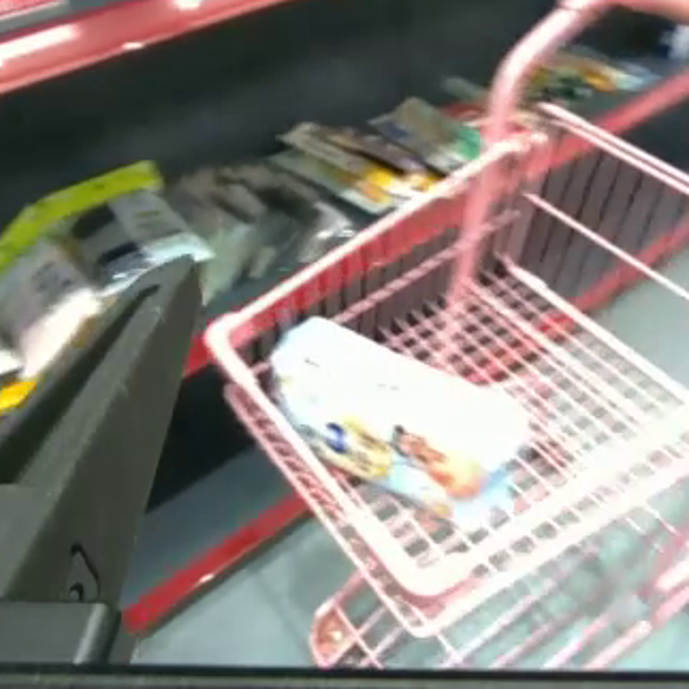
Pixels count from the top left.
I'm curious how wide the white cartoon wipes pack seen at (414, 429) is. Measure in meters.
0.109 m.
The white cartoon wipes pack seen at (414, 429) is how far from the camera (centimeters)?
54.5 cm.
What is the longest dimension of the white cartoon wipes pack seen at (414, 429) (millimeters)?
212 mm.
